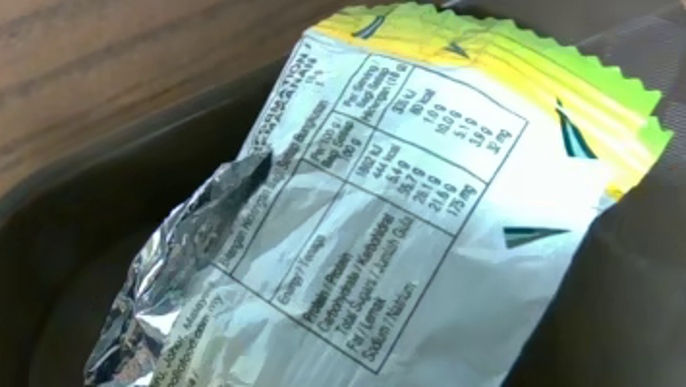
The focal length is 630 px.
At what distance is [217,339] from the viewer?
77 millimetres

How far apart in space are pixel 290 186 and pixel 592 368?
6.0cm

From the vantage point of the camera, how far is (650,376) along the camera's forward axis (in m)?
0.104

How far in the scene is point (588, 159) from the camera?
82 millimetres

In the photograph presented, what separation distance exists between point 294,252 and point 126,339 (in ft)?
0.083

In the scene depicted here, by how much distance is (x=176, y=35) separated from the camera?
0.407 ft

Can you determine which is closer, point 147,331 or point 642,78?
point 147,331

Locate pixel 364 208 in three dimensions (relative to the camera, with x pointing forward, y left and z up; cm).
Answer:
(8.1, -0.2, -0.2)

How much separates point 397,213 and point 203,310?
0.027 metres

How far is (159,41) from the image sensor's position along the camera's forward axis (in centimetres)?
12.4

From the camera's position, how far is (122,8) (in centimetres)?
12.7

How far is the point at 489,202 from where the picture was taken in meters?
0.080

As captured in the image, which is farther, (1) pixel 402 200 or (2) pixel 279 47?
(2) pixel 279 47

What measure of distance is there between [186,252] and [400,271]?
2.8 cm

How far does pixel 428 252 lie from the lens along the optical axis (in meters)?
0.079

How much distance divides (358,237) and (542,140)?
1.02 inches

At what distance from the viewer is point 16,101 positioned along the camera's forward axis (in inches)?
4.95

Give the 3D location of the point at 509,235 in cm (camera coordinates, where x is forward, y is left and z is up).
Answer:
(8.0, -2.0, -0.5)

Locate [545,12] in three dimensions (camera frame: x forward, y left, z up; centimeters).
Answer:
(11.1, -3.4, 3.1)

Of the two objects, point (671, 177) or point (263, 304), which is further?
point (671, 177)

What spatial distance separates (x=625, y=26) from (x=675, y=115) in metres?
0.017
